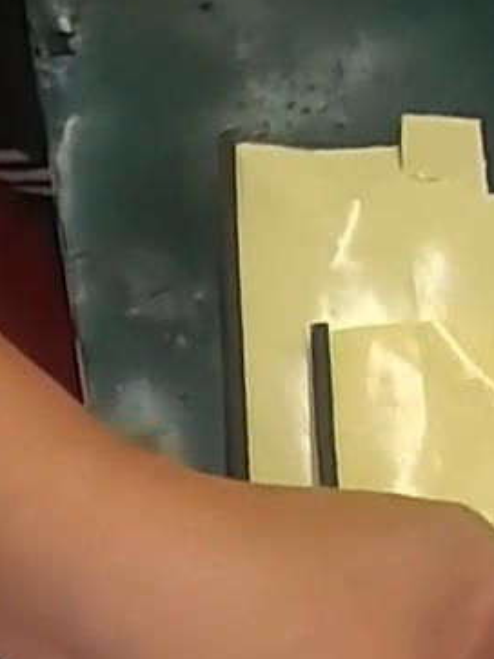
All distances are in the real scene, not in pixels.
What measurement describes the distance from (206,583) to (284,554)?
16mm

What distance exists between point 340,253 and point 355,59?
0.260 ft

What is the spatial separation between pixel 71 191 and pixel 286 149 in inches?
2.67

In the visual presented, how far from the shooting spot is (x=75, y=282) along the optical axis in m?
0.342

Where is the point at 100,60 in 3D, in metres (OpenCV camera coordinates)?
(-0.047, -0.086, 0.385)

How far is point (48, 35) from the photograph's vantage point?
39.2 cm

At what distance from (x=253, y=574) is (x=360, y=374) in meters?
0.123

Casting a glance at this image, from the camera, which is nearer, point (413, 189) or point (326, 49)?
point (413, 189)

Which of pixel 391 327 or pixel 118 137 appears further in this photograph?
pixel 118 137

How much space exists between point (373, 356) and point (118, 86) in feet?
0.420

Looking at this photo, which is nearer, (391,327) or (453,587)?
(453,587)

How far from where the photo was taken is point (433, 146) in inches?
13.94

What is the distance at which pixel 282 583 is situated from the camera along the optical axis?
20.3 centimetres

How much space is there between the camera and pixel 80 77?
383 mm

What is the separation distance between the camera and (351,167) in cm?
35.9

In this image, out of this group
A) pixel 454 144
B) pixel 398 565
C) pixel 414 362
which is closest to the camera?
pixel 398 565

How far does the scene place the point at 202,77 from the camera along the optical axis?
1.256 feet

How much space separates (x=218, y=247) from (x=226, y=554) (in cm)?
15.2

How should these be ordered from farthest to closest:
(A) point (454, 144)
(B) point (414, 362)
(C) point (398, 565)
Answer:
(A) point (454, 144), (B) point (414, 362), (C) point (398, 565)

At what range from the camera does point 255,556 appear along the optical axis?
0.681 ft

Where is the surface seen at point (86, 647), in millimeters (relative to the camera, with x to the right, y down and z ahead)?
(-29, 58, 206)

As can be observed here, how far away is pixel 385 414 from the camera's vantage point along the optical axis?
31.6cm

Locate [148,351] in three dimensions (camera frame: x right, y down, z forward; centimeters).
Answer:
(-2.8, 0.7, 33.4)
